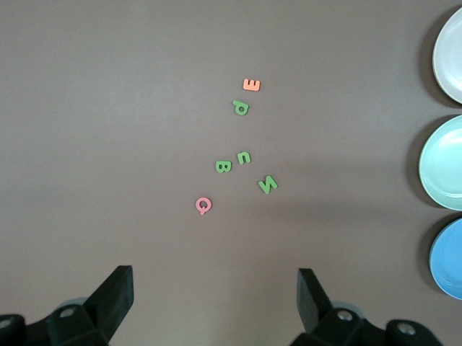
Question: From the tips of the fingers, how far forward along the approach axis is the small green letter located at [224, 166] (mm)?
Answer: 436

Question: I'm the arm. In my wrist camera, how far is the small green letter located at [224, 166] above or below where I'm pointing (mm)? Count down as positive.
Answer: -45

